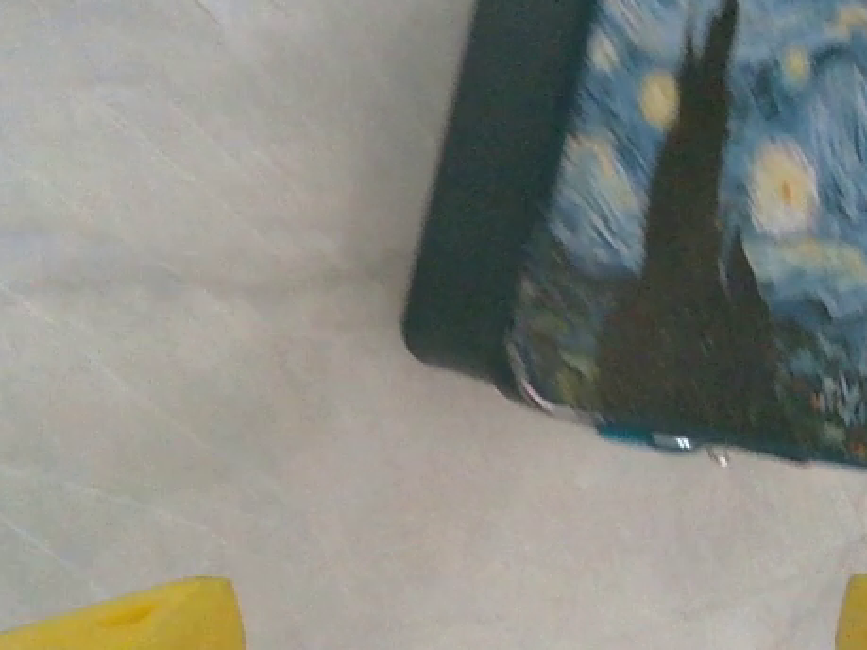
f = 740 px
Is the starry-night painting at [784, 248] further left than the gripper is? No
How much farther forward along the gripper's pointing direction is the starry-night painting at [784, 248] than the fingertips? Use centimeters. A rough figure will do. 10 cm
